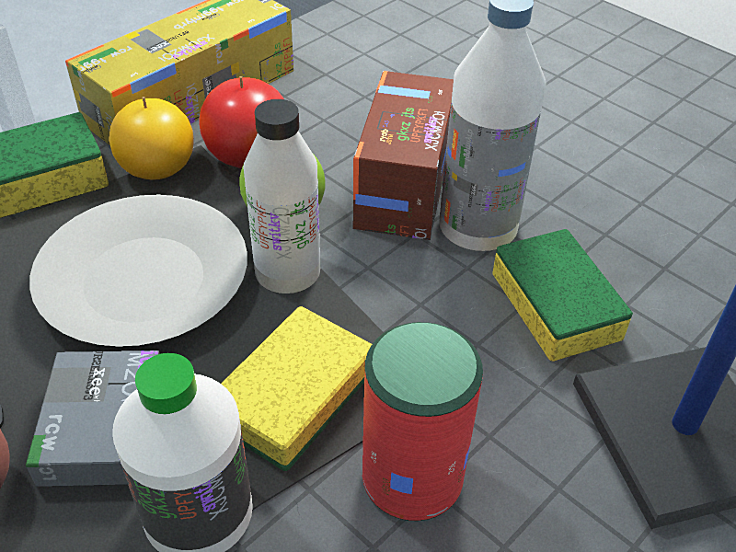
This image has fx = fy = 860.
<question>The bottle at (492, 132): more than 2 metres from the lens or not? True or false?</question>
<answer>False.</answer>
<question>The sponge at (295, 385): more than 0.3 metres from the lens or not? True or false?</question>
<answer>True.</answer>
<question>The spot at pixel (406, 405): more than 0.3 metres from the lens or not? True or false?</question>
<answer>True.</answer>
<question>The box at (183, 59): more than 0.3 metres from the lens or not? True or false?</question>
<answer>True.</answer>
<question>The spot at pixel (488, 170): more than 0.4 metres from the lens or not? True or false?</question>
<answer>True.</answer>
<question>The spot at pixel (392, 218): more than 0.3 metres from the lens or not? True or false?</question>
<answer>True.</answer>
